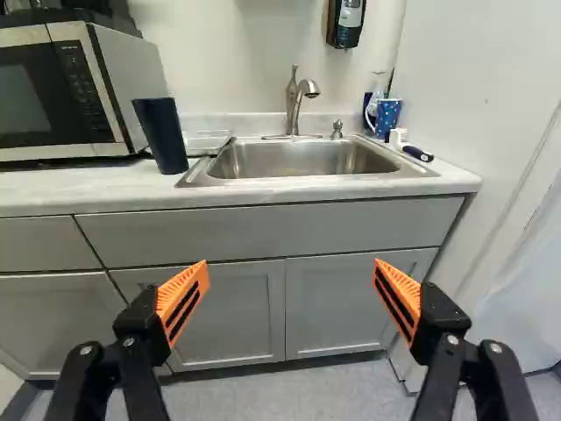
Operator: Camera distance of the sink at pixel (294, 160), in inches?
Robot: 35.1 inches.
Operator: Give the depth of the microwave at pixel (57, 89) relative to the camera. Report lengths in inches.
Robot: 18.9 inches.
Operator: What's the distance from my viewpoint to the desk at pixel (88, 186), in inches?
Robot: 19.2 inches.
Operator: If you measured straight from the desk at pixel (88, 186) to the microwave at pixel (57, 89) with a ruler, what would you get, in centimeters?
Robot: 25.0 centimeters.
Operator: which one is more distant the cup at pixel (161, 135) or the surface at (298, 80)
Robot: The surface at (298, 80).
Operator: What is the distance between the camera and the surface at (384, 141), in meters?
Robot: 0.841 meters.
